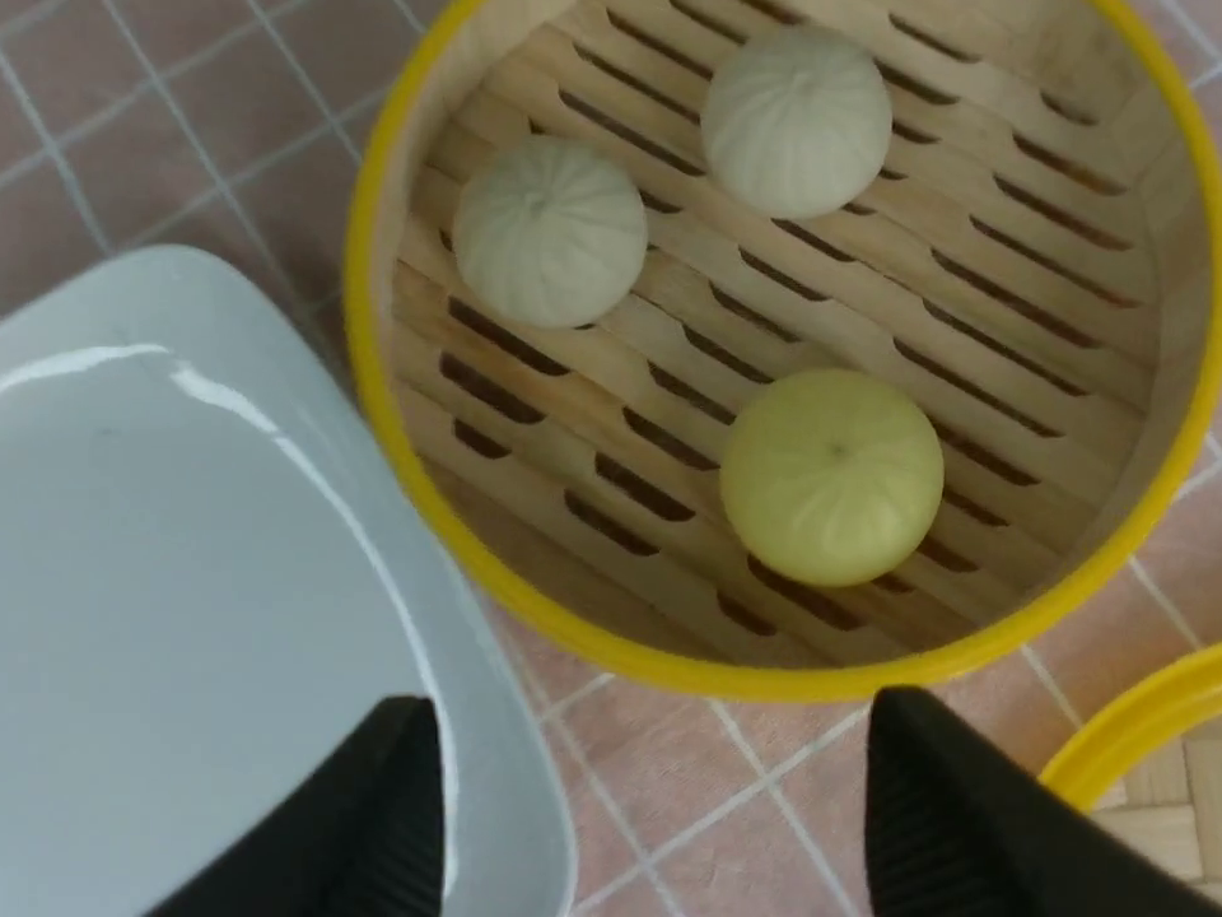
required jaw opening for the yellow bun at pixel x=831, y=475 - 5 cm.
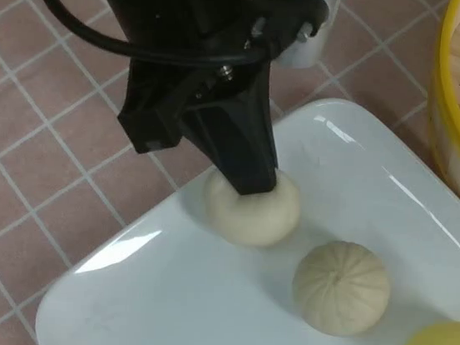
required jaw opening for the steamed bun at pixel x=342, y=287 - 5 cm.
